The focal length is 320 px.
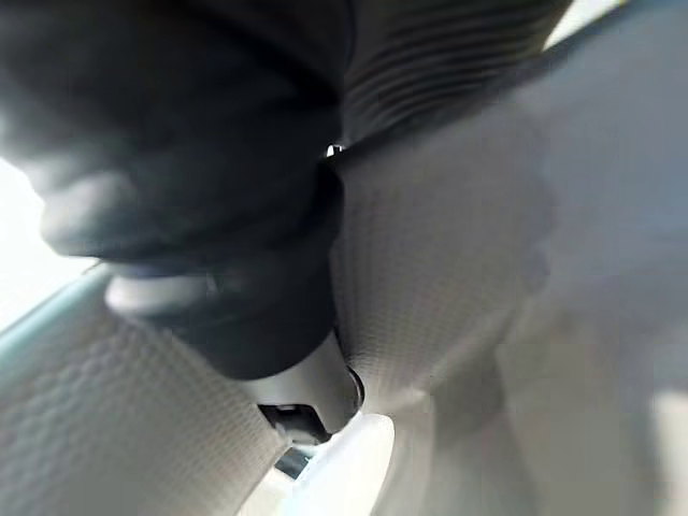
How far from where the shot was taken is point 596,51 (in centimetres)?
6.9

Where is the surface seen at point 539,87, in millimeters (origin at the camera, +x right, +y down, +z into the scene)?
(45, -41, 70)

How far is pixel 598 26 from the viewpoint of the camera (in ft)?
0.22

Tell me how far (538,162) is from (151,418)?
106 mm

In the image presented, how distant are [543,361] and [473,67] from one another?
0.12 meters

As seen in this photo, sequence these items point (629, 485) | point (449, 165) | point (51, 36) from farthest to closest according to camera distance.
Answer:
point (629, 485)
point (449, 165)
point (51, 36)

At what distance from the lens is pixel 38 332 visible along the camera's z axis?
48 mm

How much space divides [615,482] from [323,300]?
0.410ft

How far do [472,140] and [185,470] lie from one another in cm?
9.6

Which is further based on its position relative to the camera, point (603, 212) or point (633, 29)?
point (603, 212)

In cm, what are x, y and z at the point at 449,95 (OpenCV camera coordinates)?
(2.6, -4.0, 7.3)

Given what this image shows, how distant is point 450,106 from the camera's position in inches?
2.74

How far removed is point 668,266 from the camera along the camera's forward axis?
119mm

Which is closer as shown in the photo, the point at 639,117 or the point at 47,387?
the point at 47,387

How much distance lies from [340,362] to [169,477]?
43 millimetres

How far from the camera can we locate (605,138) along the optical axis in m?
0.09

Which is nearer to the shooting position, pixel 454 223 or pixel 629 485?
pixel 454 223

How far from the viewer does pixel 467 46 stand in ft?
0.21

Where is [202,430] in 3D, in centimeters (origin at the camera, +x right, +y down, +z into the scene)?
(-2.8, 3.4, 6.9)

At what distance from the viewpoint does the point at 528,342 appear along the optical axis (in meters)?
0.14

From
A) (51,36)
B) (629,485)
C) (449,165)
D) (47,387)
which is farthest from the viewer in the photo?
(629,485)

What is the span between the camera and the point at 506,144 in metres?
0.08

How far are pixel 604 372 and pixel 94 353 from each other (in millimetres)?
188
